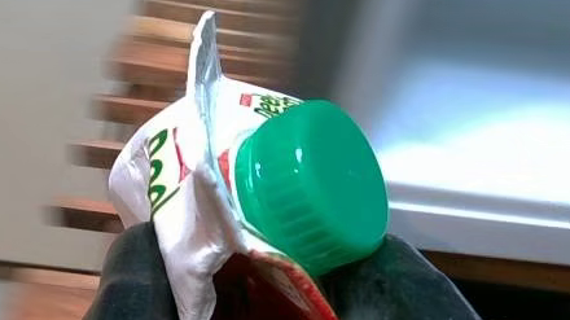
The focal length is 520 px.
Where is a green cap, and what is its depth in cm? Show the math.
Pixel: (307, 170)
Opposite edges: (282, 114), (340, 264)
Apparent size = √((340 − 282)² + (264 − 114)²) = 161 px
True size ≈ 2.4 cm
Depth = focal length × true size / apparent size = 520 × 2.4 / 161 = 7.8 cm
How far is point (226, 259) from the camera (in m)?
0.08
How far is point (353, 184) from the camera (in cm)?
8.0
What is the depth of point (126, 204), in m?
0.11
